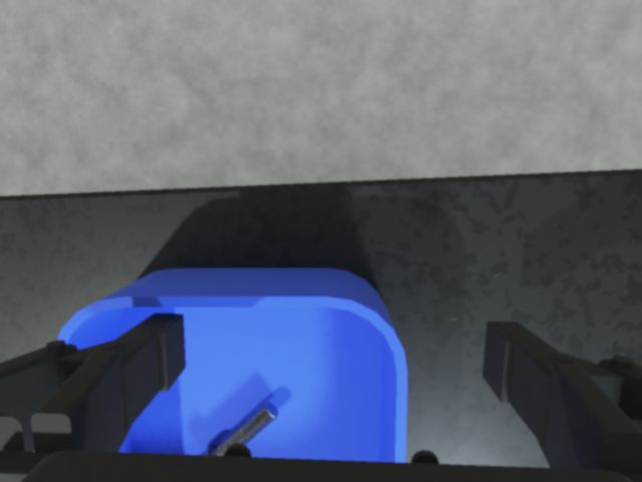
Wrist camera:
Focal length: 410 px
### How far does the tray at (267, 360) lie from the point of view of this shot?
0.180 m

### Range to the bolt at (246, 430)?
0.175 m

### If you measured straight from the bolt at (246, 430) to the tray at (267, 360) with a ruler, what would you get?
0.030 m

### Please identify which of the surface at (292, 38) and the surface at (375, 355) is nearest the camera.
The surface at (375, 355)

